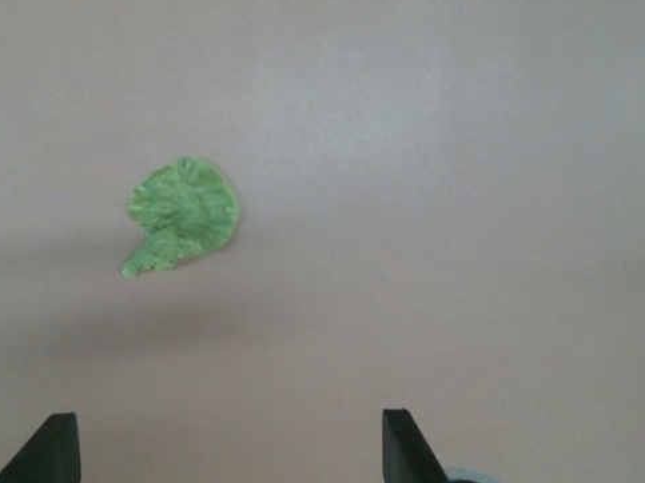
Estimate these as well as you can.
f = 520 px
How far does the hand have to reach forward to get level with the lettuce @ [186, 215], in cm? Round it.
39 cm.

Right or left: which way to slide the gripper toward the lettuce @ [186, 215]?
Left.

